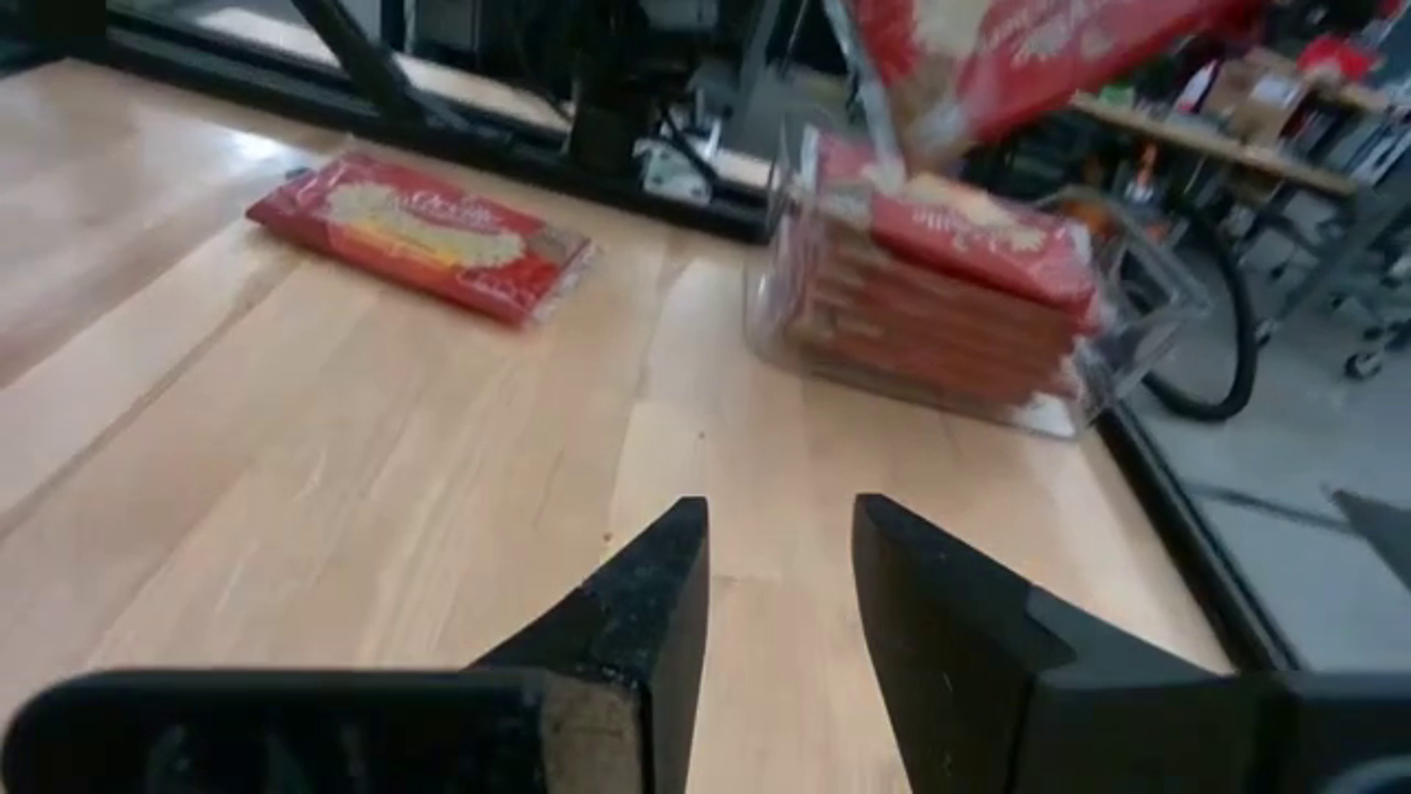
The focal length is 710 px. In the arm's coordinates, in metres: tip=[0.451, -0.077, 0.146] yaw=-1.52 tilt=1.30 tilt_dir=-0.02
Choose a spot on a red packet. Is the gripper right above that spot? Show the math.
Red packet: at (369, 210)
Where the gripper would land: below the image
Error right in the image ~ -0.180 m
Error up in the image ~ 0.309 m
Image right, in the arm's axes = (cos(yaw), sin(yaw)) = (cos(-1.52), sin(-1.52)) = (0.051, -0.999)
Image up, in the arm's axes = (-sin(yaw), cos(yaw)) = (0.999, 0.051)
Move = error right * image right + error up * image up = -0.180 * (0.051, -0.999) + 0.309 * (0.999, 0.051) = (0.300, 0.196) m
Goal = tip + move = (0.451, -0.077) + (0.300, 0.196) = (0.751, 0.119) m
Distance to move = sqrt(0.300**2 + 0.196**2) = 0.358 m
Lined up (within 0.02 m)? 0.358 >= 0.02, so no
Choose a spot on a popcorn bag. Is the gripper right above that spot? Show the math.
Popcorn bag: at (977, 65)
Where the gripper would land: below the image
Error right in the image ~ 0.087 m
Error up in the image ~ 0.230 m
Image right, in the arm's axes = (cos(yaw), sin(yaw)) = (cos(-1.52), sin(-1.52)) = (0.051, -0.999)
Image up, in the arm's axes = (-sin(yaw), cos(yaw)) = (0.999, 0.051)
Move = error right * image right + error up * image up = 0.087 * (0.051, -0.999) + 0.230 * (0.999, 0.051) = (0.234, -0.075) m
Goal = tip + move = (0.451, -0.077) + (0.234, -0.075) = (0.685, -0.152) m
Distance to move = sqrt(0.234**2 + (-0.075)**2) = 0.246 m
Lined up (within 0.02 m)? 0.246 >= 0.02, so no
